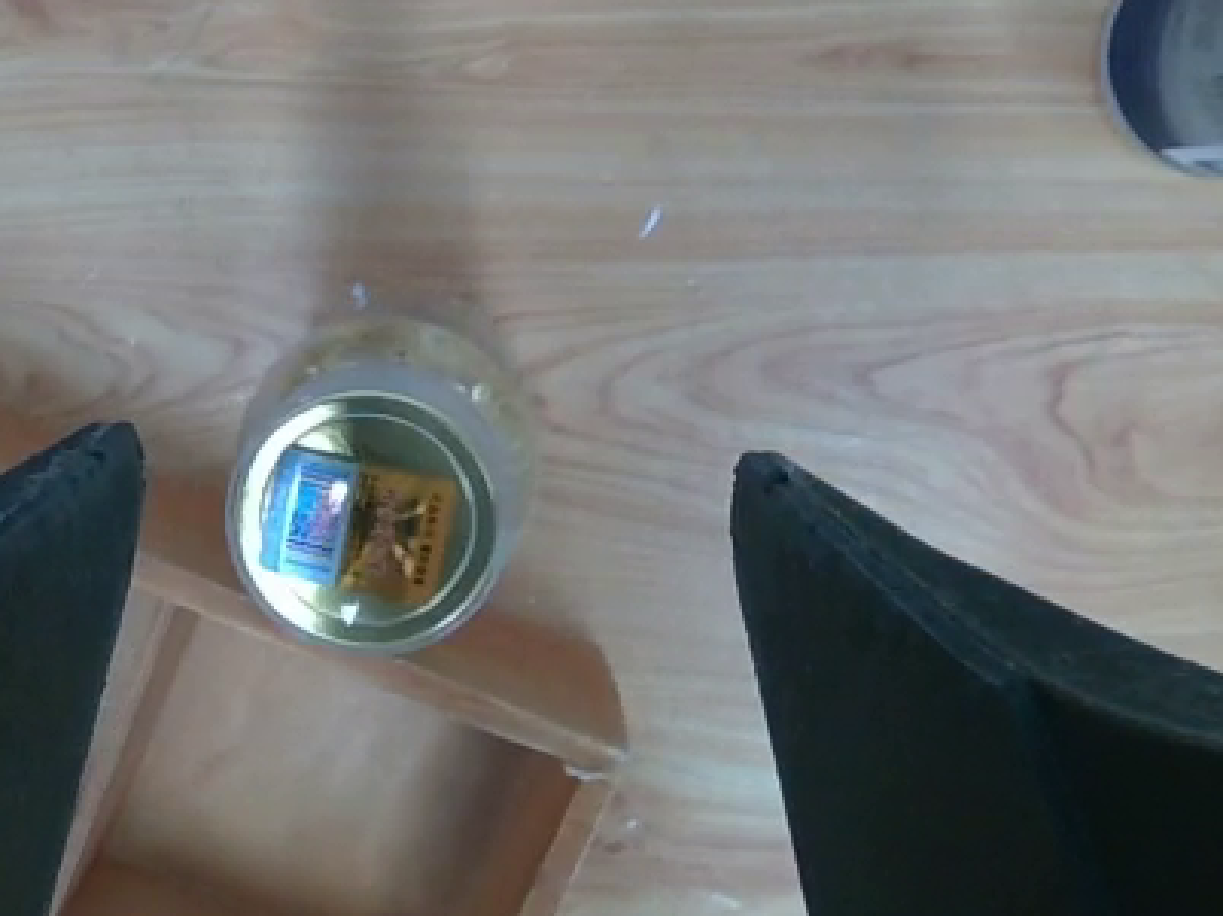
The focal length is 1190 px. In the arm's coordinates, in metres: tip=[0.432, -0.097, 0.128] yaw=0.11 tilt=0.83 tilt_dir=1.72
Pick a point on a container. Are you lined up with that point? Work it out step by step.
Container: at (381, 485)
Where the gripper would land if lowered vertically: (438, 446)
Error right in the picture ≈ -0.008 m
Error up in the picture ≈ -0.005 m
Picture right, in the arm's axes = (cos(yaw), sin(yaw)) = (cos(0.11), sin(0.11)) = (0.994, 0.110)
Picture up, in the arm's axes = (-sin(yaw), cos(yaw)) = (-0.110, 0.994)
Move = error right × picture right + error up × picture up = -0.008 × (0.994, 0.110) + (-0.005) × (-0.110, 0.994) = (-0.007, -0.006) m
Goal = tip + move = (0.432, -0.097) + (-0.007, -0.006) = (0.425, -0.103) m
Distance to move = √((-0.007)² + (-0.006)²) = 0.009 m
Lined up (within 0.02 m)? 0.009 < 0.02, so yes
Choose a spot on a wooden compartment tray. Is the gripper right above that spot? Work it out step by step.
Wooden compartment tray: at (330, 844)
Where the gripper would land if lowered vertically: (438, 446)
Error right in the picture ≈ -0.028 m
Error up in the picture ≈ -0.107 m
Picture right, in the arm's axes = (cos(yaw), sin(yaw)) = (cos(0.11), sin(0.11)) = (0.994, 0.110)
Picture up, in the arm's axes = (-sin(yaw), cos(yaw)) = (-0.110, 0.994)
Move = error right × picture right + error up × picture up = -0.028 × (0.994, 0.110) + (-0.107) × (-0.110, 0.994) = (-0.016, -0.109) m
Goal = tip + move = (0.432, -0.097) + (-0.016, -0.109) = (0.416, -0.206) m
Distance to move = √((-0.016)² + (-0.109)²) = 0.110 m
Lined up (within 0.02 m)? 0.110 ≥ 0.02, so no
